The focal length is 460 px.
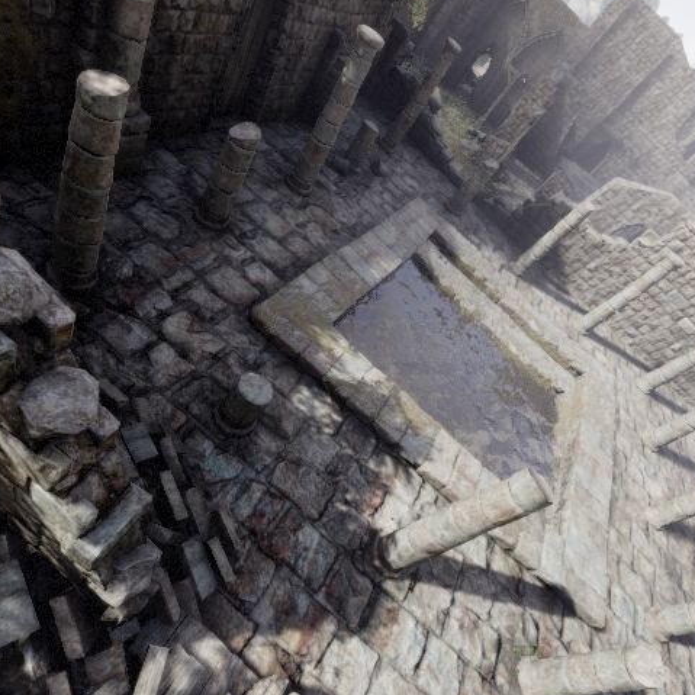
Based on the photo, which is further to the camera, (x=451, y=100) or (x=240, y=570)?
(x=451, y=100)

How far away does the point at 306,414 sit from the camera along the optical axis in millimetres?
8608

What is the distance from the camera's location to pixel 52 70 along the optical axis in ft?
26.0

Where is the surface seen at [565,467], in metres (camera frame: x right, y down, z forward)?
(5.96, 3.33, 12.33)

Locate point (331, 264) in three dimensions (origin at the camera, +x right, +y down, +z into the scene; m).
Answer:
(-0.36, -1.90, 11.18)

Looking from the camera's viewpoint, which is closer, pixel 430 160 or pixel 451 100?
pixel 430 160

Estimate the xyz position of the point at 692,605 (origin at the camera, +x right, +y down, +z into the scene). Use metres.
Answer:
(7.63, 5.72, 9.63)

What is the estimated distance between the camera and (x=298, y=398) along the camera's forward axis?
8746 mm

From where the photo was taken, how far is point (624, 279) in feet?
62.7

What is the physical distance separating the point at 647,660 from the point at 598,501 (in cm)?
561

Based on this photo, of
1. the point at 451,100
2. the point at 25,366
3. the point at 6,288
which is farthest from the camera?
the point at 451,100

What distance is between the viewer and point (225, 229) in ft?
34.5

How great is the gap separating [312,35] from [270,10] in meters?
1.98

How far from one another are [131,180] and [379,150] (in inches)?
425

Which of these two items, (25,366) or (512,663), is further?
(512,663)

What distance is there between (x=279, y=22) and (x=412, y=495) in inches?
458

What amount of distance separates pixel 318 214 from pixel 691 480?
51.4ft

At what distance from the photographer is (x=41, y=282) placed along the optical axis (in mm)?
3130

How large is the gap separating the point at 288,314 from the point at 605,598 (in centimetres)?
904

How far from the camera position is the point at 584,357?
1624cm

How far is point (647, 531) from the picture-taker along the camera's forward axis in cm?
1244

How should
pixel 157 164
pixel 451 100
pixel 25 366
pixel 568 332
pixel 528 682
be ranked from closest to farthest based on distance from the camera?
pixel 25 366
pixel 528 682
pixel 157 164
pixel 568 332
pixel 451 100

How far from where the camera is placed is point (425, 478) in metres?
9.02
